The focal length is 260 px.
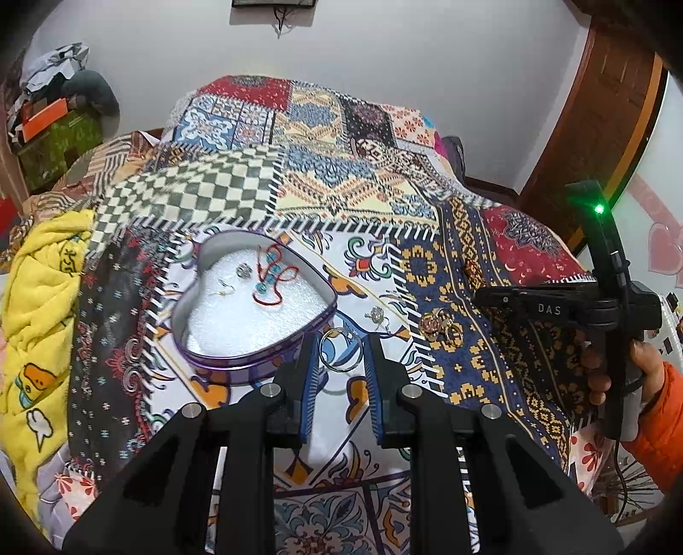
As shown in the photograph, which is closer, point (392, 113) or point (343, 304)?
point (343, 304)

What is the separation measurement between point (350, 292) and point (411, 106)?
5.046ft

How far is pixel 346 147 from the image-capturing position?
548mm

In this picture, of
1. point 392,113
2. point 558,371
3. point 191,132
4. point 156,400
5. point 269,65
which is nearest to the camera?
point 156,400

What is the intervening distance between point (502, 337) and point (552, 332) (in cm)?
5.7

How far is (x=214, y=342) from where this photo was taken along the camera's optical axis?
0.428 feet

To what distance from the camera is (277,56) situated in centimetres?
95.1

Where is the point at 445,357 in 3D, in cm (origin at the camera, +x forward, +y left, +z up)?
(18.4, -7.8, -6.3)

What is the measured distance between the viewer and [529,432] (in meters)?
0.134

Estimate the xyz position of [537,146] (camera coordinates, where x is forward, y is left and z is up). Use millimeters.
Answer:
(1486, -1570, 1039)

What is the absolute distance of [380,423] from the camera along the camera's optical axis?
6.9 cm

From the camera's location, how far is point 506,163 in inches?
65.57

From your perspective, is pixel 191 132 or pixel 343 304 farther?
pixel 191 132

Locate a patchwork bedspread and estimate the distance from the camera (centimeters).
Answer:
(342,205), 24.4 centimeters

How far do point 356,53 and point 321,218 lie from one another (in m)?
1.343

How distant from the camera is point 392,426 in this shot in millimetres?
67

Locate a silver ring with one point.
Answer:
(340, 349)

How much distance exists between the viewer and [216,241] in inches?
6.57

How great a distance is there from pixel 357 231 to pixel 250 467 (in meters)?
0.214
